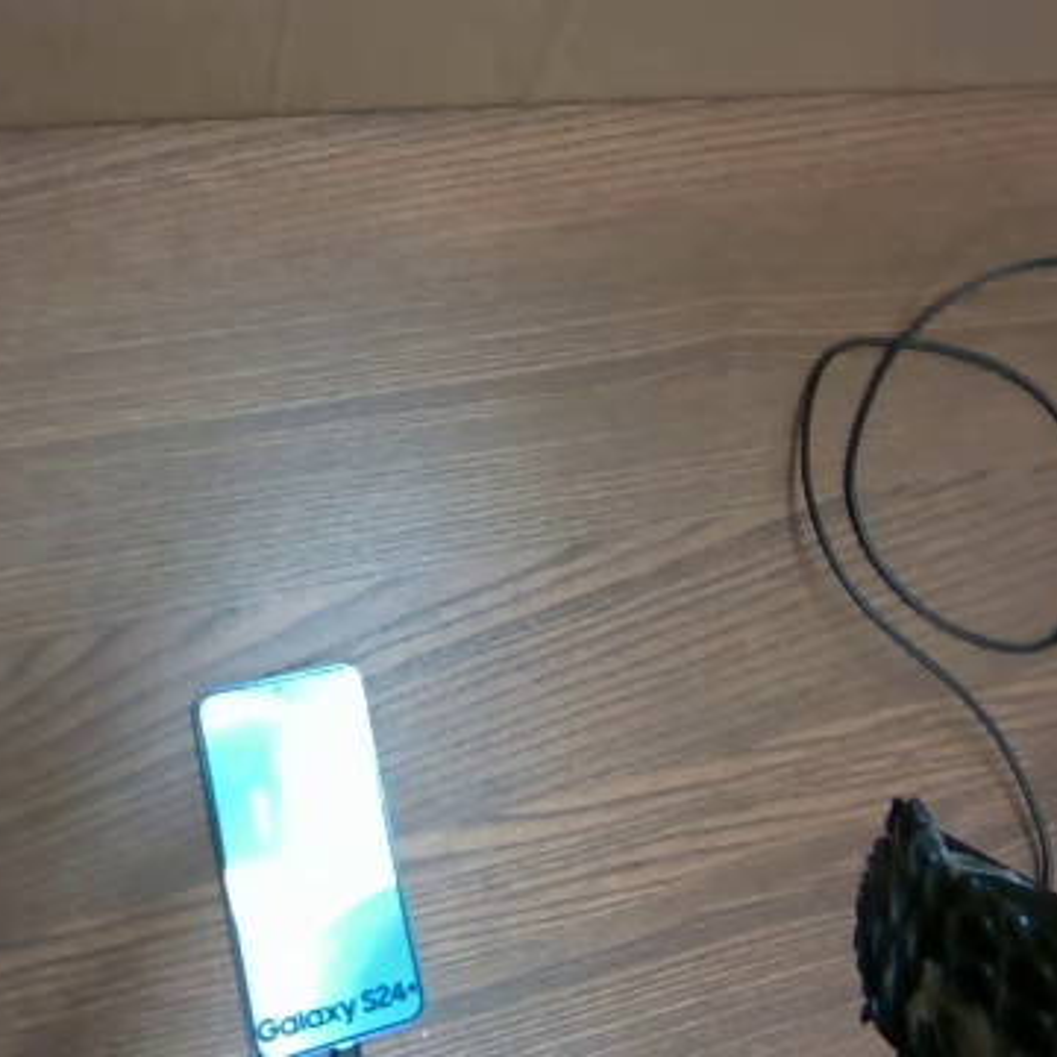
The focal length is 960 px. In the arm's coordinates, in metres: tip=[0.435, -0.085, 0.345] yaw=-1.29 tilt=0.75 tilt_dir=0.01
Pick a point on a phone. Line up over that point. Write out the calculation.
Phone: at (289, 750)
Where the gripper would land: (223, 801)
Offset right in the picture ≈ 0.027 m
Offset up in the picture ≈ 0.022 m
Picture right, in the arm's axes = (cos(yaw), sin(yaw)) = (cos(-1.29), sin(-1.29)) = (0.277, -0.961)
Picture up, in the arm's axes = (-sin(yaw), cos(yaw)) = (0.961, 0.277)
Move = offset right × picture right + offset up × picture up = 0.027 × (0.277, -0.961) + 0.022 × (0.961, 0.277) = (0.029, -0.020) m
Goal = tip + move = (0.435, -0.085) + (0.029, -0.020) = (0.464, -0.105) m
Length of the move = √(0.029² + (-0.020)²) = 0.035 m
Already lined up (within 0.02 m)? 0.035 ≥ 0.02, so no
